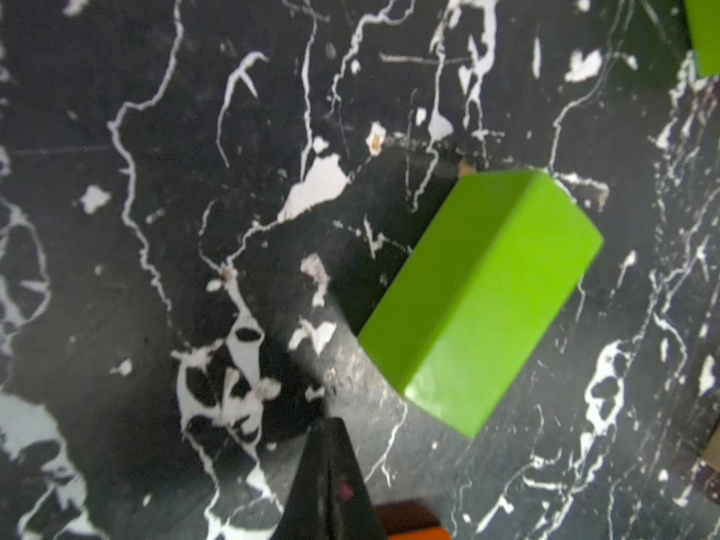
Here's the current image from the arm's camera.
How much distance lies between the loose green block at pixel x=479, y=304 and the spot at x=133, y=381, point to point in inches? 3.7 inches.
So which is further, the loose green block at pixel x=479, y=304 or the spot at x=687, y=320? The spot at x=687, y=320.
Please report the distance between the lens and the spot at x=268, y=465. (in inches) 3.8 inches.
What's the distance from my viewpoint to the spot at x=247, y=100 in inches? 2.9 inches.
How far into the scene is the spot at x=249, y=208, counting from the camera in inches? 3.1 inches.
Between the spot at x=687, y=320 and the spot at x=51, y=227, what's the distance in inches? 9.5 inches.
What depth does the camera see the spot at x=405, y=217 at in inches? 3.8 inches.
